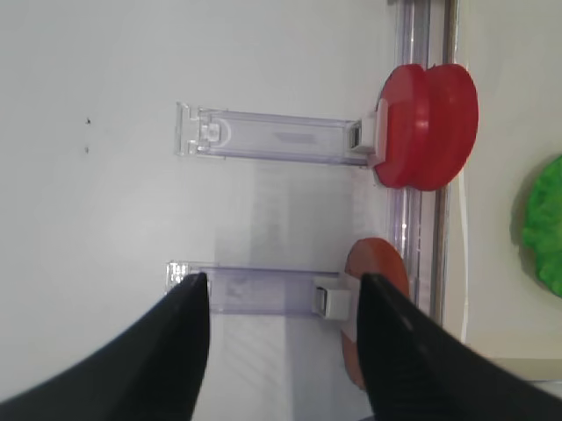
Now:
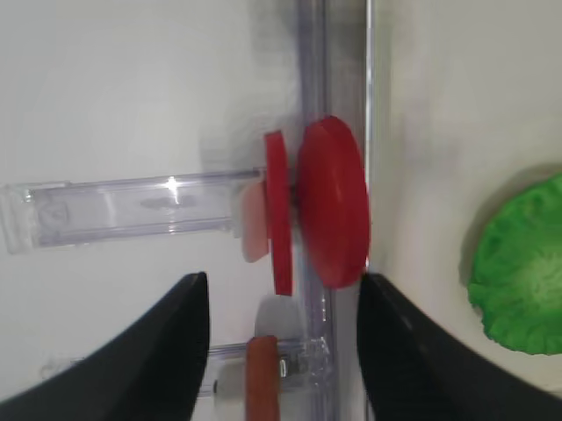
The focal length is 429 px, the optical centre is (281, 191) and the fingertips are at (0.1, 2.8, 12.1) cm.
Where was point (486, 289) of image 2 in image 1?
[536, 234]
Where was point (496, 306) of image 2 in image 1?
[544, 251]
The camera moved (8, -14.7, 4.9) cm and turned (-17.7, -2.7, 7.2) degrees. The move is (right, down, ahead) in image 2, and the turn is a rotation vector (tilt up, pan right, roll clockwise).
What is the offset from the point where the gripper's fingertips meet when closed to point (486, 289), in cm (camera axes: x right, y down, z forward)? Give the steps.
In image 1: (536, 234)
Lens distortion: small
Corrected for the turn = (536, 234) rotated by (17.7, 2.7, -7.2) degrees = (567, 63)
Disparity in y = 63 − 289 = -226 px
Pixels from centre = 63 − 191 = -128 px
Depth = (focal length × move down − pixels from centre × move ahead) / disparity = (429 × (-14.7) − (-128) × 4.9) / (-226) = (-6306.3 − (-627.2)) / (-226) = -5679.1 / (-226) = 25.1 cm
Right of the camera = (x − centre x) × depth / focal length = (486 − 281) × 25.1 / 429 = 12.0 cm
Down from the camera = (y − centre y) × depth / focal length = (289 − 191) × 25.1 / 429 = 5.7 cm
From the fingertips = (right, down, depth) − fingertips = (12.0, 5.7, 25.1) − (0.1, 2.8, 12.1) = (11.9, 2.9, 13.0) cm
Would closing now pinch that exact spot? no
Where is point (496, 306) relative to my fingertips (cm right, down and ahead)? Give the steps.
In image 1: (544, 251)
Lens distortion: small
Corrected for the turn = (544, 251) rotated by (17.7, 2.7, -7.2) degrees = (575, 81)
Disparity in y = 81 − 306 = -225 px
Pixels from centre = 81 − 191 = -110 px
Depth = (focal length × move down − pixels from centre × move ahead) / disparity = (429 × (-14.7) − (-110) × 4.9) / (-225) = (-6306.3 − (-539)) / (-225) = -5767.3 / (-225) = 25.6 cm
Right of the camera = (x − centre x) × depth / focal length = (496 − 281) × 25.6 / 429 = 12.8 cm
Down from the camera = (y − centre y) × depth / focal length = (306 − 191) × 25.6 / 429 = 6.9 cm
From the fingertips = (right, down, depth) − fingertips = (12.8, 6.9, 25.6) − (0.1, 2.8, 12.1) = (12.7, 4.1, 13.5) cm
Would closing now pinch that exact spot? no
